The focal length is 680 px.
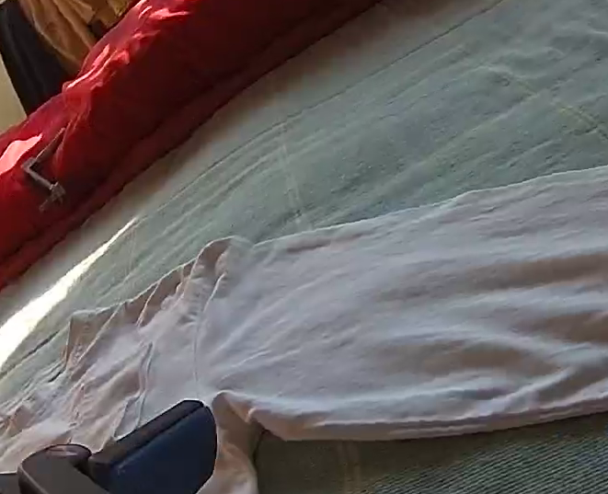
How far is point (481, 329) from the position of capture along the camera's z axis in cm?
23.9

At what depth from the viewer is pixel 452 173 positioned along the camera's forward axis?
0.354 metres

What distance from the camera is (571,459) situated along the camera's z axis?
18.4 centimetres

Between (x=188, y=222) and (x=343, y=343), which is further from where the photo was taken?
(x=188, y=222)

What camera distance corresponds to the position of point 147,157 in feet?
2.527

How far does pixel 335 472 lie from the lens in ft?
0.761

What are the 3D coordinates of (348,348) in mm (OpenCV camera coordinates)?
(17, 41, 275)

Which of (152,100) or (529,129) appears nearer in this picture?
(529,129)

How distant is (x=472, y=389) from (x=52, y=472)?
0.161 meters

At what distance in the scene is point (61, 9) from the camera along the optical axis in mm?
1719

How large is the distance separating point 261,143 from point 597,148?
0.325 meters

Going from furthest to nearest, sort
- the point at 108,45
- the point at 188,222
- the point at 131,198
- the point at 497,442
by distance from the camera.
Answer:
the point at 108,45, the point at 131,198, the point at 188,222, the point at 497,442

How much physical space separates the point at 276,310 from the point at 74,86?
719 mm

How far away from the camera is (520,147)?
1.092 feet

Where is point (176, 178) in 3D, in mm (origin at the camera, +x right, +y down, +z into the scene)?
(-123, -64, 645)

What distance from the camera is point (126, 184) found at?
775 millimetres

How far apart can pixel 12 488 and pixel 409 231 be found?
0.254m

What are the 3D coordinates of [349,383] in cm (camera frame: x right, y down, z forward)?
(1.6, 5.2, 25.7)

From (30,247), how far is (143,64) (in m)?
0.262

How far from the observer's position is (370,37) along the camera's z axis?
2.102 feet

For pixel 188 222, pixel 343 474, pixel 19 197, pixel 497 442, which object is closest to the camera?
pixel 497 442

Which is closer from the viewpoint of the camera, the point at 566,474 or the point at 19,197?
the point at 566,474

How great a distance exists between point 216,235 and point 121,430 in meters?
0.169
